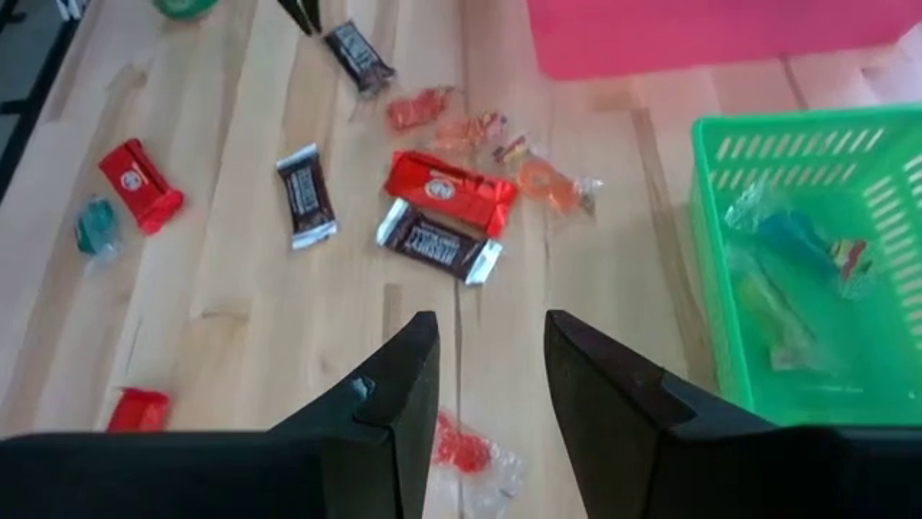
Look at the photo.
(1) If this picture were rotated 180 degrees, would the dark wrapper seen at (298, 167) end up to the right or left of the red candy seen at (442, 188)?
Solution: right
(2) Looking from the camera, on which side of the dark wrapper would you find the red candy seen at (442, 188), left or right?
Solution: right
